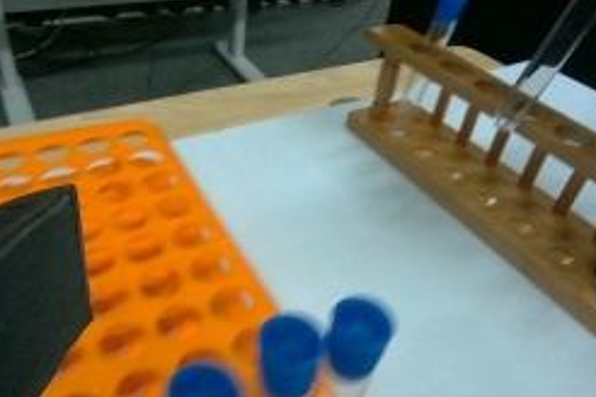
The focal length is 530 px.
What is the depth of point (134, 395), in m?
0.183
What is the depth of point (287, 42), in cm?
216.6
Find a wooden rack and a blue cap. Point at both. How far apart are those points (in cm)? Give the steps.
Wooden rack: pixel (522, 219), depth ≈ 34.1 cm
Blue cap: pixel (202, 386), depth ≈ 11.2 cm
Gap in the image plane ≈ 17.0 cm
Depth gap = 34.1 − 11.2 = 22.9 cm
Distance = √(gap in the image plane² + depth gap²) = √(17.0² + 22.9²) = 28.5 cm
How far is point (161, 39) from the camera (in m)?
2.031
